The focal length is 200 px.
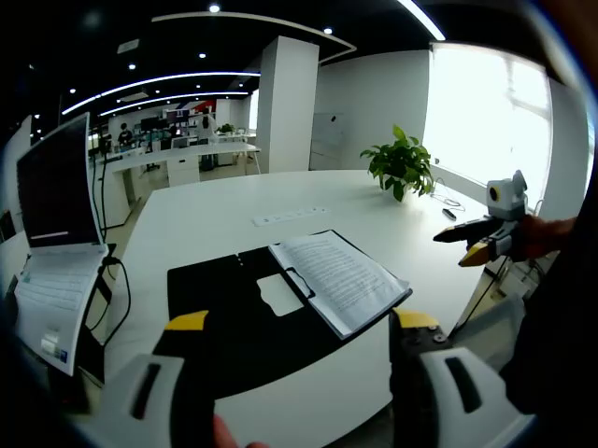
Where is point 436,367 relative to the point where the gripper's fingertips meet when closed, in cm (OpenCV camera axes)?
(4.6, -0.6, -7.1)

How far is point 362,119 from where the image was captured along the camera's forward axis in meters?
2.712

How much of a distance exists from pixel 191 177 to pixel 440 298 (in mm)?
2487

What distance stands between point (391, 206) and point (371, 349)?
733mm

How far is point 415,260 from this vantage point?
0.497 m

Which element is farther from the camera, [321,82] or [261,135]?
[321,82]

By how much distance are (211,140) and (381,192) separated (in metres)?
2.929

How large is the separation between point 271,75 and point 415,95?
2.071 metres

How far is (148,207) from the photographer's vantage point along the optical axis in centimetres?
67.8

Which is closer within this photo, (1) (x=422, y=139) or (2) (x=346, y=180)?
(2) (x=346, y=180)

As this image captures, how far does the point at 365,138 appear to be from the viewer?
9.052ft

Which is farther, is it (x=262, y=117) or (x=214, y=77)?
(x=214, y=77)

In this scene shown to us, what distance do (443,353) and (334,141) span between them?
11.759 feet

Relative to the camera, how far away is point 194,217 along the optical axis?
62.9cm

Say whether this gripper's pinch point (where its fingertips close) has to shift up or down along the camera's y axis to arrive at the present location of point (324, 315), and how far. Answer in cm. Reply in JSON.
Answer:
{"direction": "down", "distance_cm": 10.6}

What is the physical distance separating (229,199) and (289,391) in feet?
2.434

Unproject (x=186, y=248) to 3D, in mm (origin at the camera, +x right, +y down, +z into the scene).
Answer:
(-316, 68, 473)

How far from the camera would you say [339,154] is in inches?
129.44

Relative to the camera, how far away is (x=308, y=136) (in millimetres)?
3005

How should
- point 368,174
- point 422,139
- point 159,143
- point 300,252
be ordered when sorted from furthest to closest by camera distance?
point 159,143
point 422,139
point 368,174
point 300,252

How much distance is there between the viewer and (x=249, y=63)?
12.780ft

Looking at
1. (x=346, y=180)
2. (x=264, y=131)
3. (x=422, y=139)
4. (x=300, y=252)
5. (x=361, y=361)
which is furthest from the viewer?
(x=264, y=131)

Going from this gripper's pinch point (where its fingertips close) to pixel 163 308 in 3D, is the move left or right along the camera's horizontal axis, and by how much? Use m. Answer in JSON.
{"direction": "left", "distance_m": 0.278}

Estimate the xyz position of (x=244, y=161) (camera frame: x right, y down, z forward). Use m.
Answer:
(-1.428, -1.577, 4.611)

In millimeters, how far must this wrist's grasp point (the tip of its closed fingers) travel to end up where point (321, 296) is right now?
270

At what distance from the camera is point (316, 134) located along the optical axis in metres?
3.586

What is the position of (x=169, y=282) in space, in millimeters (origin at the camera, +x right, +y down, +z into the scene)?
(-296, 131, 357)
